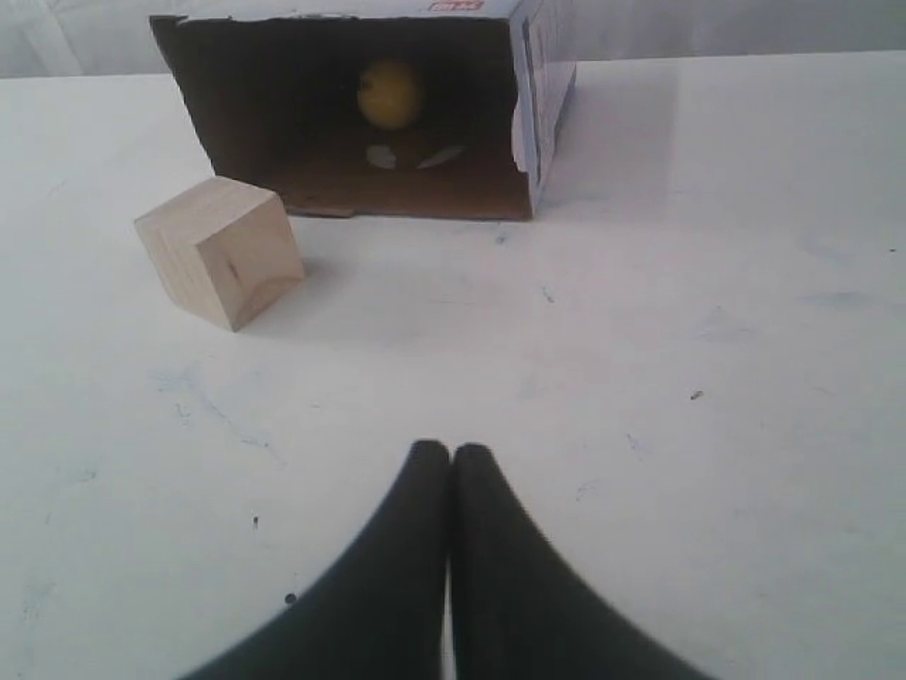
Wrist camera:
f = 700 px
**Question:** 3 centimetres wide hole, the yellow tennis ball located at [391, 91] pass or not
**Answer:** No.

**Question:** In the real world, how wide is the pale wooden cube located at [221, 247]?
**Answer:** Approx. 8.6 centimetres.

